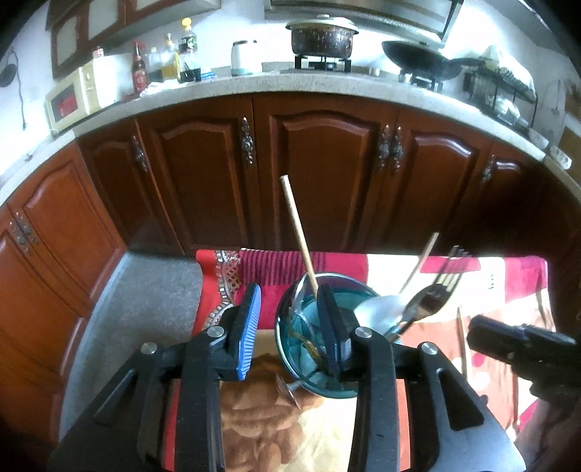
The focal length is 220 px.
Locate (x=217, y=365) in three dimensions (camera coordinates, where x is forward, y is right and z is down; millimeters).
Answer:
(65, -24, 44)

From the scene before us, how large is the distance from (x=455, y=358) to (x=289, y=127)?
0.654 meters

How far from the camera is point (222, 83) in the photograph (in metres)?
0.466

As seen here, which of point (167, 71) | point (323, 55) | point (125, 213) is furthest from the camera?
point (125, 213)

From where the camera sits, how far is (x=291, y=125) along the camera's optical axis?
56.4 centimetres

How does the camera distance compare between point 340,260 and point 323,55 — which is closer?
point 340,260

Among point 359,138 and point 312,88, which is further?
point 359,138

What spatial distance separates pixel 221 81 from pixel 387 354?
633 mm

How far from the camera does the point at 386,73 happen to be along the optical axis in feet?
2.608

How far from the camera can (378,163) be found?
61.3 cm

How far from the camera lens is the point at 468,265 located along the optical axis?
1.044 feet

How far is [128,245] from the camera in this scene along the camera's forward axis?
3.305ft

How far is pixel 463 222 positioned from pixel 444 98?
516mm

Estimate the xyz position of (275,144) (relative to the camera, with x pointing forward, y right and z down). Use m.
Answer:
(0.608, -0.034, -0.271)

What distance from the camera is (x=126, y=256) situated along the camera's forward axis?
1019 mm

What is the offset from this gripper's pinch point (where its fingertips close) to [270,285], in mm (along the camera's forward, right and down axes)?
(211, -25, 39)

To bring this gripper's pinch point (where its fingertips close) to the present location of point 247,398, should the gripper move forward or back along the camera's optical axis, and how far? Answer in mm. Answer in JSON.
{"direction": "forward", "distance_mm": 109}

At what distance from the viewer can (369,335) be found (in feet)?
0.243

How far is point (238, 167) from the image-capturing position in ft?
2.189

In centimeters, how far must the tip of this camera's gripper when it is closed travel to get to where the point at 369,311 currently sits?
9.7

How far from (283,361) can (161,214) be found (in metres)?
0.863

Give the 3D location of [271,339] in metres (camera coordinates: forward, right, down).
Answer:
(0.303, -0.024, 0.148)

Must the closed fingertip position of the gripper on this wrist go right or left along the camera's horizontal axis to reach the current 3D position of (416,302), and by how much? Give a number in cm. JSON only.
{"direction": "right", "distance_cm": 11.0}

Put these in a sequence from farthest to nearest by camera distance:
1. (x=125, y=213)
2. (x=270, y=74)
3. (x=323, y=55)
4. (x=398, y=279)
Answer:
(x=125, y=213), (x=323, y=55), (x=270, y=74), (x=398, y=279)

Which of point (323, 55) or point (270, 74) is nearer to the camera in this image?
point (270, 74)

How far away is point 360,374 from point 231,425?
0.262 m

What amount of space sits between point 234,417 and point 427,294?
271 millimetres
